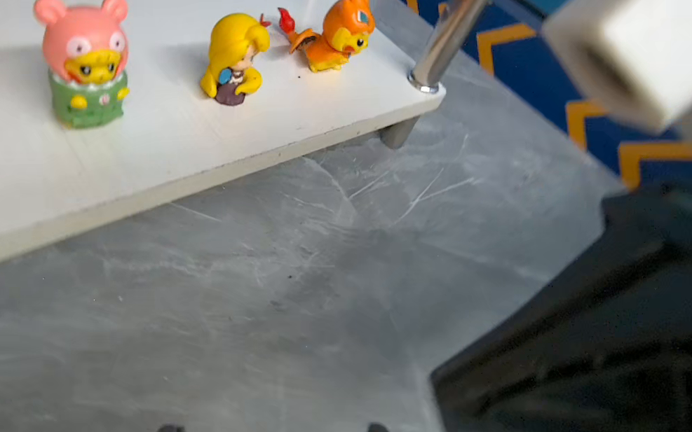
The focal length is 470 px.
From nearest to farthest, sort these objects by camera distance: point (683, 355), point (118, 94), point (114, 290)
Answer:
point (683, 355), point (118, 94), point (114, 290)

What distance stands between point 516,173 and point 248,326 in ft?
1.176

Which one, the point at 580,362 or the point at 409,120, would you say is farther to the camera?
the point at 409,120

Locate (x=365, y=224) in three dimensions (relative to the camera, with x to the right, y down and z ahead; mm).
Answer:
(13, 5, 391)

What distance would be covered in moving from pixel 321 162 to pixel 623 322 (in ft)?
0.991

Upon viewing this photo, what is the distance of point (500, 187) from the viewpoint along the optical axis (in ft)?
1.657

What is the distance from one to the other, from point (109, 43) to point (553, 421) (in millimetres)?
232

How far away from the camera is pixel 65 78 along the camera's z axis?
21.8 cm

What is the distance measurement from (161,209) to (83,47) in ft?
0.424

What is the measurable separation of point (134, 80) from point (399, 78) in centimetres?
23.3

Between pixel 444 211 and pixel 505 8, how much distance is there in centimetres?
42.9

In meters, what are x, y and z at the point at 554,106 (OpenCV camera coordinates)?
(0.294, -0.152, 0.726)

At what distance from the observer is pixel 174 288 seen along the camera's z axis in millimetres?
284

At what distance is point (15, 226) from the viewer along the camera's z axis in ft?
0.644

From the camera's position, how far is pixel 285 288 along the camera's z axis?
320 millimetres

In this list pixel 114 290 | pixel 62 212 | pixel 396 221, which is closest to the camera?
pixel 62 212

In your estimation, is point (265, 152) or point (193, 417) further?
point (265, 152)

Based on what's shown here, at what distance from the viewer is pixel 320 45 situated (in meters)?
0.362

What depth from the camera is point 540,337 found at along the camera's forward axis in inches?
5.99

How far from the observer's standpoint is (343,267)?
35.4 cm

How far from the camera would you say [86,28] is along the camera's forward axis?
208mm

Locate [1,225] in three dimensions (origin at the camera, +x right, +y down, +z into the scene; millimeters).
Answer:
(-157, 4, 194)
